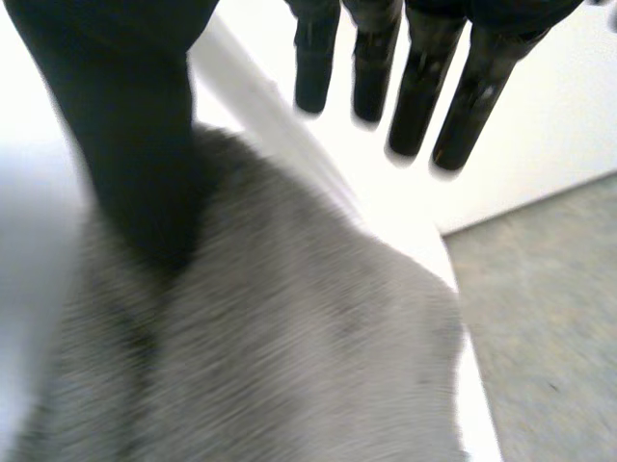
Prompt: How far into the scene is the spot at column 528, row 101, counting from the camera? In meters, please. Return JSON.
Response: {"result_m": 0.622}

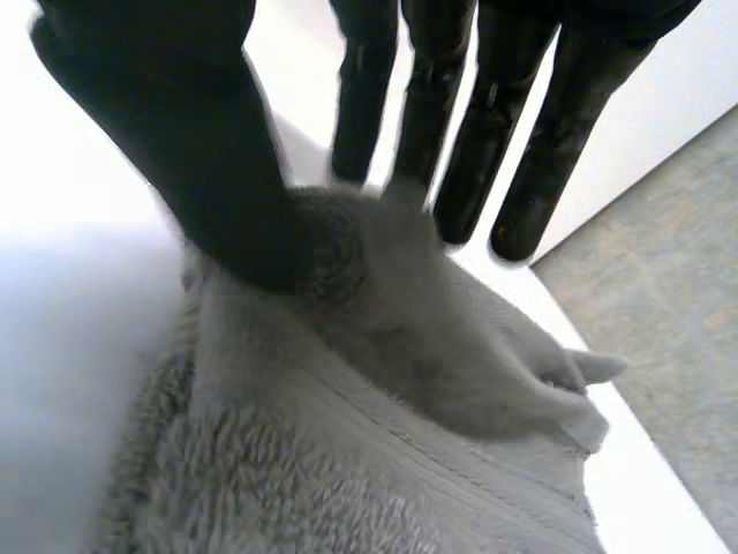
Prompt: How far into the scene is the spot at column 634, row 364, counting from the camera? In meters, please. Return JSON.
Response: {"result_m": 0.611}

